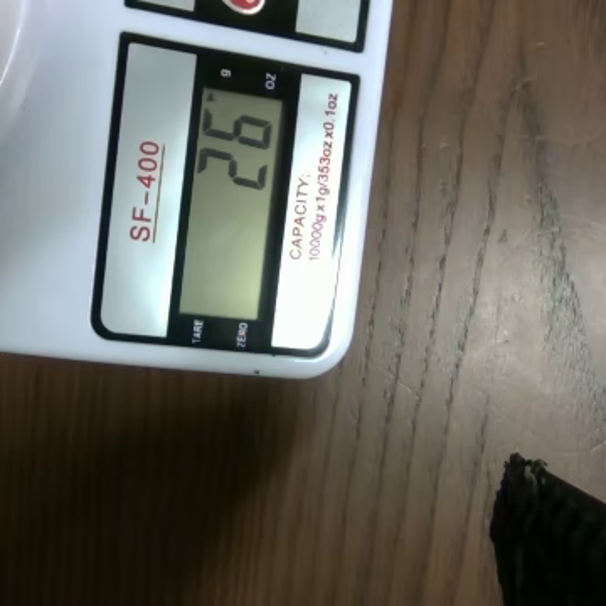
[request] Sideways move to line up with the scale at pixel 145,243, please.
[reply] 0.022 meters left
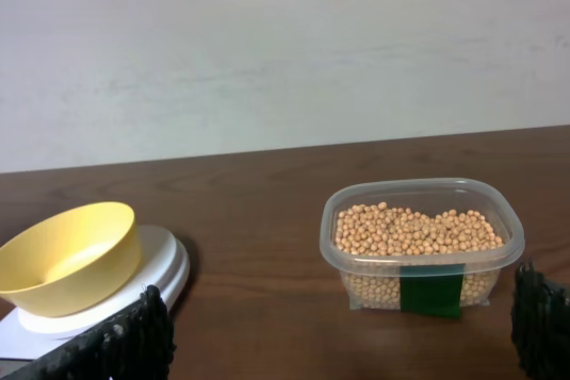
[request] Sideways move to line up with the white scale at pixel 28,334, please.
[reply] 0.259 meters left
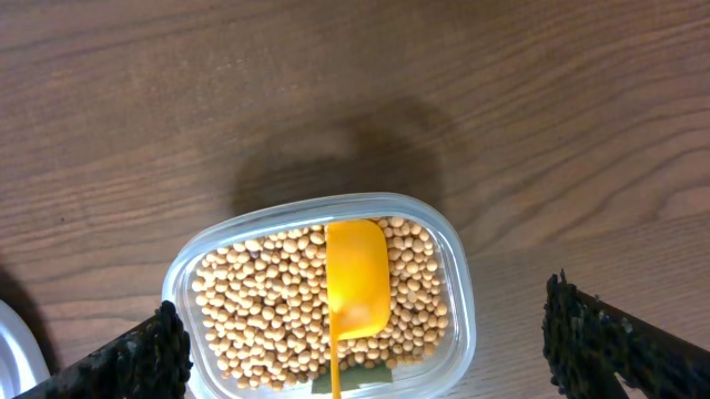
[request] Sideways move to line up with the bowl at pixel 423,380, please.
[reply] 0.040 meters right
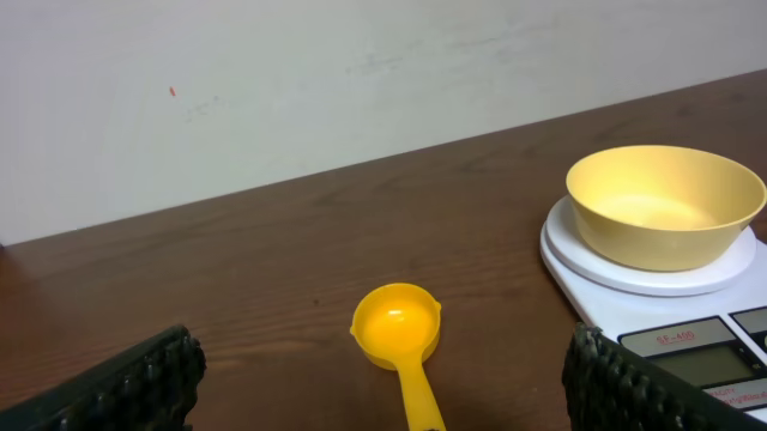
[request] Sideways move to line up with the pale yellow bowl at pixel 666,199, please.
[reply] 0.228 meters right
